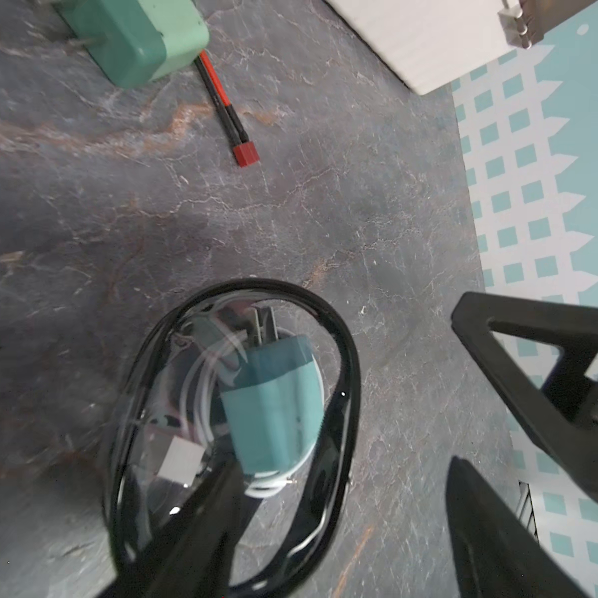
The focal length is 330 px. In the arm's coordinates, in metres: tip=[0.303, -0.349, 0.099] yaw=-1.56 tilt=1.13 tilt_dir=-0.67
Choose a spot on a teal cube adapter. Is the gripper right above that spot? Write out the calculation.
Teal cube adapter: pixel (144, 38)
Where the gripper would land: (183, 454)
Gap right in the image ≈ -0.053 m
Gap up in the image ≈ 0.148 m
Image right, in the arm's axes = (cos(yaw), sin(yaw)) = (cos(-1.56), sin(-1.56)) = (0.011, -1.000)
Image up, in the arm's axes = (-sin(yaw), cos(yaw)) = (1.000, 0.011)
Move = gap right × image right + gap up × image up = -0.053 × (0.011, -1.000) + 0.148 × (1.000, 0.011) = (0.147, 0.055) m
Target = tip + move = (0.303, -0.349) + (0.147, 0.055) = (0.450, -0.294) m
Length of the move = √(0.147² + 0.055²) = 0.157 m
Lined up (within 0.02 m)? 0.157 ≥ 0.02, so no
